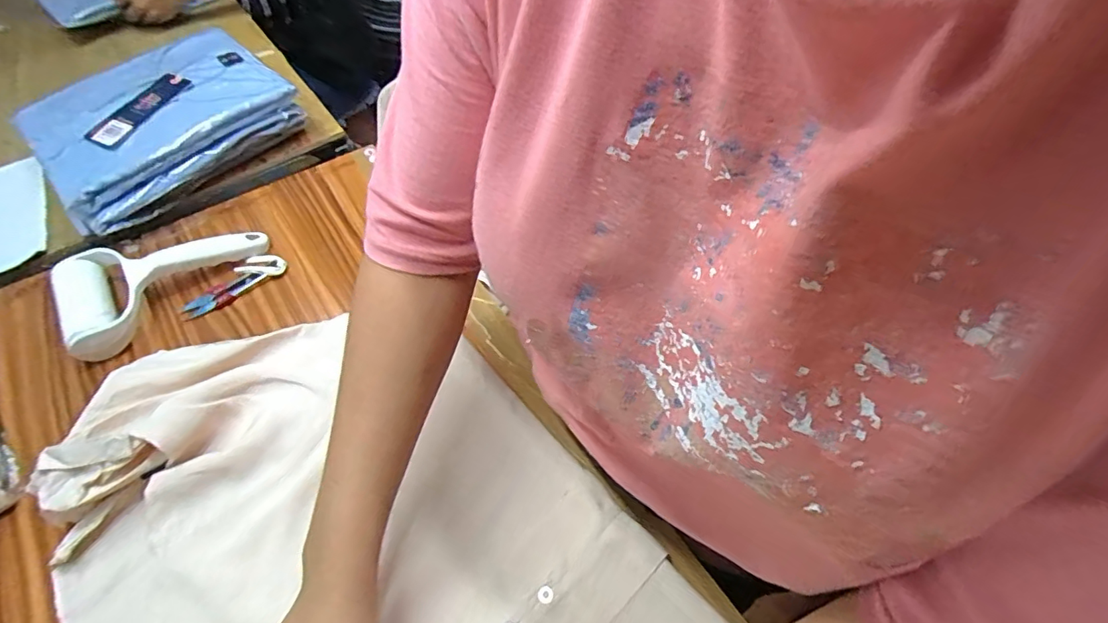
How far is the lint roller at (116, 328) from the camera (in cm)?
52.1
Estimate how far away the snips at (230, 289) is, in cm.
53.2
